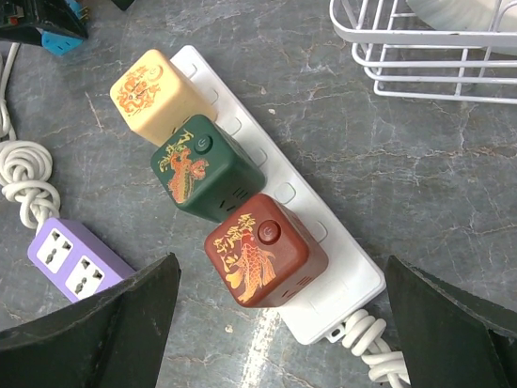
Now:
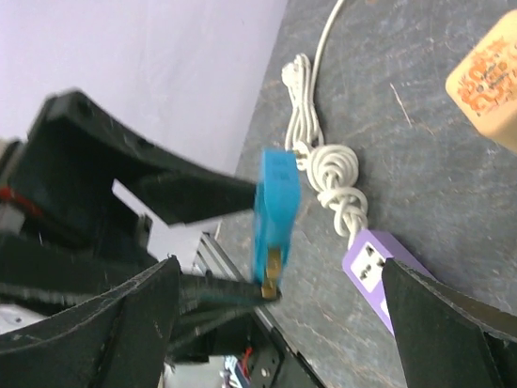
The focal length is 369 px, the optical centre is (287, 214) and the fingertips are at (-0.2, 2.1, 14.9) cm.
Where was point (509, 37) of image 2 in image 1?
[148, 65]
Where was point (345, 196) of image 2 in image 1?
[33, 189]
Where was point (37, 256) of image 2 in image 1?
out of view
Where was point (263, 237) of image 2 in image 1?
out of view
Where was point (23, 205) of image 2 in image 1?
out of view
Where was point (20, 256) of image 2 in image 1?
out of view
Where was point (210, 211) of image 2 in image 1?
out of view
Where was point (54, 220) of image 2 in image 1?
out of view
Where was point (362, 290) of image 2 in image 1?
[51, 277]
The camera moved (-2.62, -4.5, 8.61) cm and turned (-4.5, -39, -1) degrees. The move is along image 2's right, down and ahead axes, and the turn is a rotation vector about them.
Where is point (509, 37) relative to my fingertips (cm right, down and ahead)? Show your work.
Match in image 1: (148, 65)
Lens distortion: small
Without the rotation = (148, 65) rotated by (4.5, 39, 1) degrees = (412, 31)
Parallax in x = 412 - 509 = -97 px
Pixels from centre = 412 - 287 = 125 px
Depth = (focal length * move right - pixels from centre * move ahead) / parallax = (369 * (-2.62) - 125 * 8.61) / (-97) = (-966.78 - 1076.25) / (-97) = -2043.03 / (-97) = 21.1 cm
Right of the camera ~ 12.9 cm
Down from the camera ~ -10.3 cm
From the fingertips = (right, down, depth) - fingertips = (12.9, -10.3, 21.1) - (-0.2, 2.1, 14.9) = (13.1, -12.4, 6.2) cm
Is that point where the fingertips would close? no
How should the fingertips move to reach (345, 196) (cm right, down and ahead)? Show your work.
Match in image 1: (33, 189)
Lens distortion: small
Without the rotation = (33, 189) rotated by (4.5, 39, 1) degrees = (316, 164)
Parallax in y = 164 - 196 = -32 px
Pixels from centre = 164 - 214 = -50 px
Depth = (focal length * move down - pixels from centre * move ahead) / parallax = (369 * (-4.5) - (-50) * 8.61) / (-32) = (-1660.5 - (-430.5)) / (-32) = -1230 / (-32) = 38.4 cm
Right of the camera = (x - centre x) * depth / focal length = (345 - 287) * 38.4 / 369 = 6.0 cm
Down from the camera = (y - centre y) * depth / focal length = (196 - 214) * 38.4 / 369 = -1.9 cm
From the fingertips = (right, down, depth) - fingertips = (6.0, -1.9, 38.4) - (-0.2, 2.1, 14.9) = (6.2, -4.0, 23.5) cm
Is that point where the fingertips would close? no
